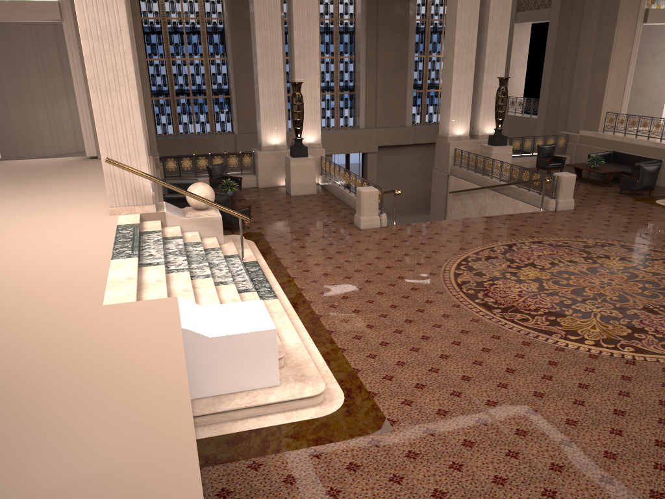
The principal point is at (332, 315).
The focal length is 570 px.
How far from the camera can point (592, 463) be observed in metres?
5.07

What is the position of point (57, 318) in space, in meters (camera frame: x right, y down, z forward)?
(-2.74, 0.03, 5.71)

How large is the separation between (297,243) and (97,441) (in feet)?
25.5

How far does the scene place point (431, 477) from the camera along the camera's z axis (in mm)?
4925

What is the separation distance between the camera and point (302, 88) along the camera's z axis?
1578 centimetres

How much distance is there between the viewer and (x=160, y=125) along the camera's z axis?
2188cm

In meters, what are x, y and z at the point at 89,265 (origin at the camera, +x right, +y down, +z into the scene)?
(-3.05, -0.63, 7.20)

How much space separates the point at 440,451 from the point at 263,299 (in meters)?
3.90

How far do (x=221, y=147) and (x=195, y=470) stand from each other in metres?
20.1

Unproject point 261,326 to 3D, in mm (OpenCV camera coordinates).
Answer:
(-727, 115, 5852)

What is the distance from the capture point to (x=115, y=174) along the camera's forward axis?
9.31 metres

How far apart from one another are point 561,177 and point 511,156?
3.77 m

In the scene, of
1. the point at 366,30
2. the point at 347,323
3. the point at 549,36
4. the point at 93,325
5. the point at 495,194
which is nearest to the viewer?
the point at 93,325

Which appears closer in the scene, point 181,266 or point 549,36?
point 181,266

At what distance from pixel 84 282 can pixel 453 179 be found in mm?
13241

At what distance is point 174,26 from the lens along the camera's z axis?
68.1ft

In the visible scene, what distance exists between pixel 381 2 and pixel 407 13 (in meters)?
1.14

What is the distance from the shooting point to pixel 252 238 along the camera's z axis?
11643 mm

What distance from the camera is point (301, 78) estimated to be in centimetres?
1567

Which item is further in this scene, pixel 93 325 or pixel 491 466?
pixel 93 325

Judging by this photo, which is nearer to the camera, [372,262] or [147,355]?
[147,355]

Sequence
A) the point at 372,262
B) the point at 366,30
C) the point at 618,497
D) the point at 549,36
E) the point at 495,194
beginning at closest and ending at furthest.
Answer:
the point at 618,497, the point at 372,262, the point at 495,194, the point at 549,36, the point at 366,30

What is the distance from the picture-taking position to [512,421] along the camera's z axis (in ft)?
18.6
